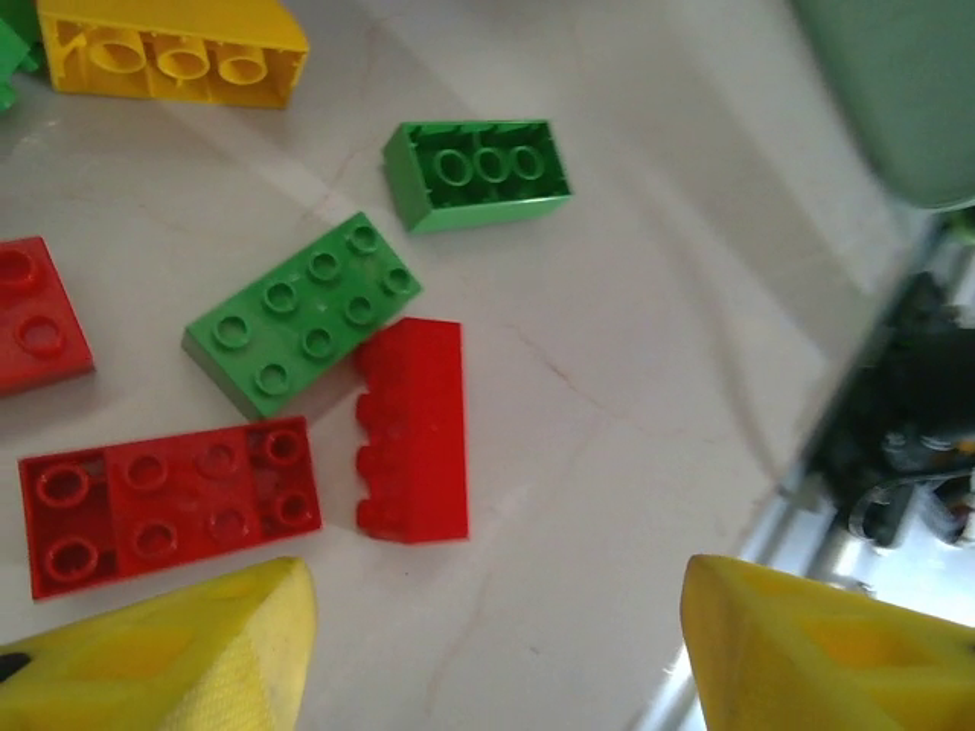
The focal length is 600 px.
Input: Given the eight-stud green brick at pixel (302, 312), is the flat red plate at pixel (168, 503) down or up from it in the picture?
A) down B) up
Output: A) down
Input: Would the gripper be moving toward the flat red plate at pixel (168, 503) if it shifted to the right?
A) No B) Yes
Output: A) No
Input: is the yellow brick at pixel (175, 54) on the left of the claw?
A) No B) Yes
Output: B) Yes
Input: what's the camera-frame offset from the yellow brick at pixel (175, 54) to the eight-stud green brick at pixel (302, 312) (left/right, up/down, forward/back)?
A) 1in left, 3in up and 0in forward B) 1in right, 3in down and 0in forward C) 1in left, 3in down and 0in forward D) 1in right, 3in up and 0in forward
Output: B) 1in right, 3in down and 0in forward
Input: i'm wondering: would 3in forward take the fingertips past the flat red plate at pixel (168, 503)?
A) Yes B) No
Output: A) Yes
